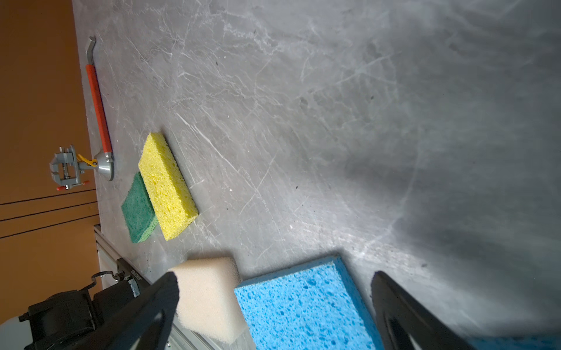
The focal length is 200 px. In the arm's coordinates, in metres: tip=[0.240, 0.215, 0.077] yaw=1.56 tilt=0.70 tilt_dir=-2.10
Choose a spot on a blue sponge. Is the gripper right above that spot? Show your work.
Blue sponge: pixel (302, 305)
Spot straight below the gripper: (328, 232)
Error right in the image ~ -0.012 m
Error up in the image ~ -0.055 m
Image right, in the arm's axes = (cos(yaw), sin(yaw)) = (cos(1.56), sin(1.56)) = (0.011, 1.000)
Image up, in the arm's axes = (-sin(yaw), cos(yaw)) = (-1.000, 0.011)
Move = error right * image right + error up * image up = -0.012 * (0.011, 1.000) + (-0.055) * (-1.000, 0.011) = (0.055, -0.013) m
Target = tip + move = (0.240, 0.215) + (0.055, -0.013) = (0.295, 0.202) m
Distance to move = sqrt(0.055**2 + (-0.013)**2) = 0.057 m
Lined up (within 0.02 m)? 0.057 >= 0.02, so no
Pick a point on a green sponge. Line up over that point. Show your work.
Green sponge: pixel (139, 214)
Spot straight below the gripper: (328, 232)
Error right in the image ~ -0.302 m
Error up in the image ~ -0.046 m (measured in the arm's xy plane; from this camera angle, the point appears above the landing spot)
Image right, in the arm's axes = (cos(yaw), sin(yaw)) = (cos(1.56), sin(1.56)) = (0.011, 1.000)
Image up, in the arm's axes = (-sin(yaw), cos(yaw)) = (-1.000, 0.011)
Move = error right * image right + error up * image up = -0.302 * (0.011, 1.000) + (-0.046) * (-1.000, 0.011) = (0.043, -0.303) m
Target = tip + move = (0.240, 0.215) + (0.043, -0.303) = (0.283, -0.088) m
Distance to move = sqrt(0.043**2 + (-0.303)**2) = 0.306 m
Lined up already (within 0.02 m)? 0.306 >= 0.02, so no
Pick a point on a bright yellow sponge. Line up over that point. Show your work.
Bright yellow sponge: pixel (176, 210)
Spot straight below the gripper: (328, 232)
Error right in the image ~ -0.193 m
Error up in the image ~ -0.019 m (measured in the arm's xy plane; from this camera angle, the point appears above the landing spot)
Image right, in the arm's axes = (cos(yaw), sin(yaw)) = (cos(1.56), sin(1.56)) = (0.011, 1.000)
Image up, in the arm's axes = (-sin(yaw), cos(yaw)) = (-1.000, 0.011)
Move = error right * image right + error up * image up = -0.193 * (0.011, 1.000) + (-0.019) * (-1.000, 0.011) = (0.017, -0.193) m
Target = tip + move = (0.240, 0.215) + (0.017, -0.193) = (0.257, 0.022) m
Distance to move = sqrt(0.017**2 + (-0.193)**2) = 0.194 m
Lined up already (within 0.02 m)? 0.194 >= 0.02, so no
